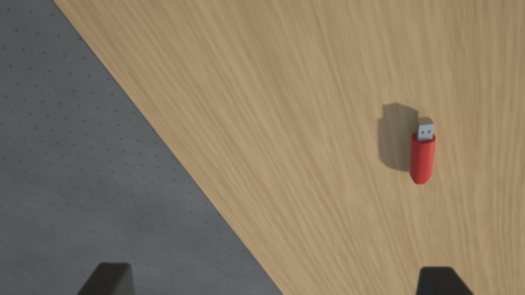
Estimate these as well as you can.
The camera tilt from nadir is 40°.
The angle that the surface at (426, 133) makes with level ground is 0°.
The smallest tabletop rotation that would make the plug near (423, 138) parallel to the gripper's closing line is 77°.
